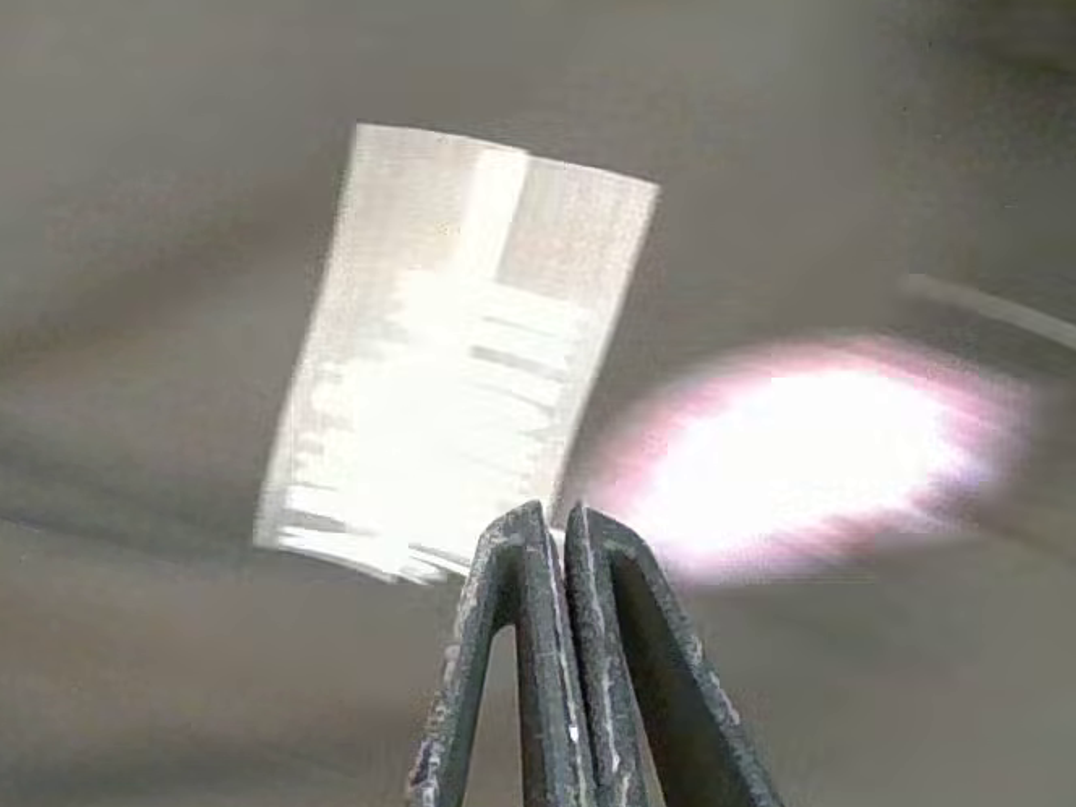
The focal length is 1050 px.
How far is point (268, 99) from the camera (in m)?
0.201
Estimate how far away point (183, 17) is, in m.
0.199
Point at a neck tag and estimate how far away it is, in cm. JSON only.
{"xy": [451, 352], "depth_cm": 20.6}
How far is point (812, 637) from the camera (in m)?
0.200
